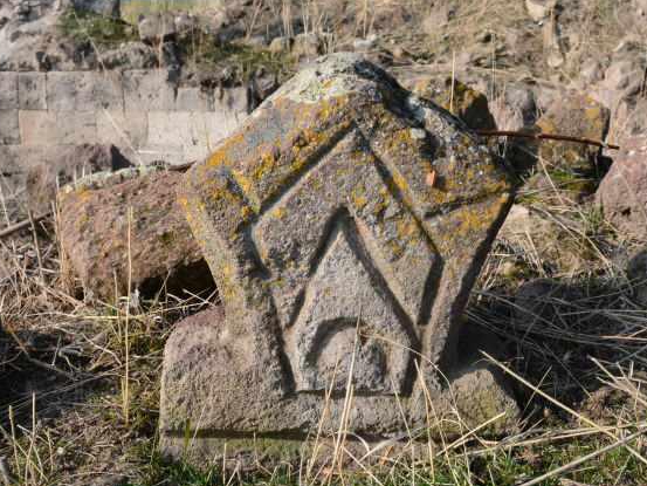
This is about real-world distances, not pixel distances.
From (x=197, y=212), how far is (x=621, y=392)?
1463 mm

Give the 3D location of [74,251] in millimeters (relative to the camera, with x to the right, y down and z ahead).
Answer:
(-975, 32, 3137)

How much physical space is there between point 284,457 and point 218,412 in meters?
0.24

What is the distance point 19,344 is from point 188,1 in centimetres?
641

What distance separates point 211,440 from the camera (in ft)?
7.79

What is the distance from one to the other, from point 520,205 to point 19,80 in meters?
5.45

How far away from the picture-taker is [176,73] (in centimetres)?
722

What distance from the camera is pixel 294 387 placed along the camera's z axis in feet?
7.71

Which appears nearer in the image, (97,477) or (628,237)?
(97,477)

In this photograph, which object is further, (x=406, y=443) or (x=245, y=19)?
(x=245, y=19)

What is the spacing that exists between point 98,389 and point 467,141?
148cm

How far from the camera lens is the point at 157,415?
2553mm

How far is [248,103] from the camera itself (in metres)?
7.11

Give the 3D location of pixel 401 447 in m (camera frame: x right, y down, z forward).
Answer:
(0.23, 0.60, 2.33)

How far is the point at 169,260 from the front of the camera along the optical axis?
9.90 ft

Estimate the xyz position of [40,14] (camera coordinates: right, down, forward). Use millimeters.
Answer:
(-2763, -2227, 7836)

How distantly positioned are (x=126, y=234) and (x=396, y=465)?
144 cm

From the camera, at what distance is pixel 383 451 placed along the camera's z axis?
2.33m

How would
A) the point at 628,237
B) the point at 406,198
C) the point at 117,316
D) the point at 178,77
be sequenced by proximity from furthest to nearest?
the point at 178,77, the point at 628,237, the point at 117,316, the point at 406,198

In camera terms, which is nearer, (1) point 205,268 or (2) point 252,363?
(2) point 252,363

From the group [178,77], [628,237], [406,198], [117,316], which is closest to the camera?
[406,198]

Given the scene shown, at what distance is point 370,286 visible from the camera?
2.26m

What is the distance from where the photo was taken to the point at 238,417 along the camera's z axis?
7.70 feet
